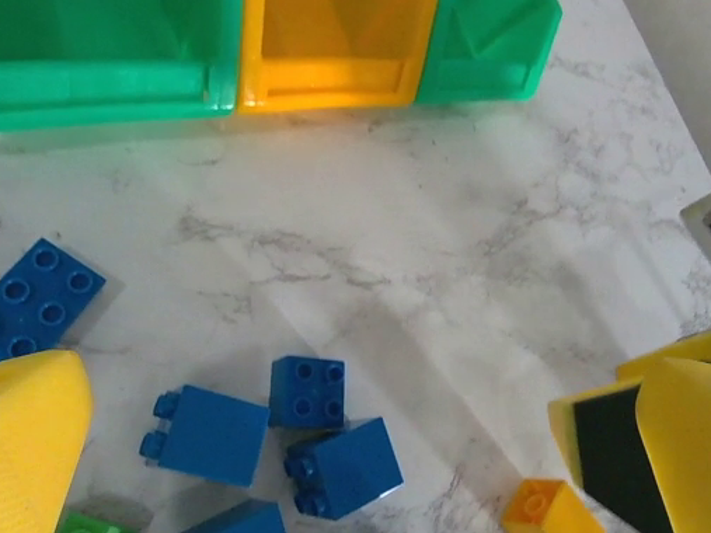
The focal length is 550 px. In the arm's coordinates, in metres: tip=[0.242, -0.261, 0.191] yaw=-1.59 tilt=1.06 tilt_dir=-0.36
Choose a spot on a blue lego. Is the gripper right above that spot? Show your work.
Blue lego: at (21, 317)
Where the gripper would land: (169, 433)
Gap right in the image ≈ -0.061 m
Gap up in the image ≈ 0.039 m
Image right, in the arm's axes = (cos(yaw), sin(yaw)) = (cos(-1.59), sin(-1.59)) = (-0.019, -1.000)
Image up, in the arm's axes = (-sin(yaw), cos(yaw)) = (1.000, -0.019)
Move = gap right × image right + gap up × image up = -0.061 × (-0.019, -1.000) + 0.039 × (1.000, -0.019) = (0.040, 0.060) m
New position = tip + move = (0.242, -0.261) + (0.040, 0.060) = (0.282, -0.201) m
Distance to move = √(0.040² + 0.060²) = 0.072 m
Lined up (within 0.02 m)? 0.072 ≥ 0.02, so no
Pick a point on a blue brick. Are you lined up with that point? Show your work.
Blue brick: at (209, 436)
Where the gripper would land: (169, 433)
Gap right in the image ≈ 0.015 m
Gap up in the image ≈ -0.001 m
Image right, in the arm's axes = (cos(yaw), sin(yaw)) = (cos(-1.59), sin(-1.59)) = (-0.019, -1.000)
Image up, in the arm's axes = (-sin(yaw), cos(yaw)) = (1.000, -0.019)
Move = gap right × image right + gap up × image up = 0.015 × (-0.019, -1.000) + (-0.001) × (1.000, -0.019) = (-0.001, -0.015) m
New position = tip + move = (0.242, -0.261) + (-0.001, -0.015) = (0.241, -0.276) m
Distance to move = √((-0.001)² + (-0.015)²) = 0.015 m
Lined up (within 0.02 m)? 0.015 < 0.02, so yes
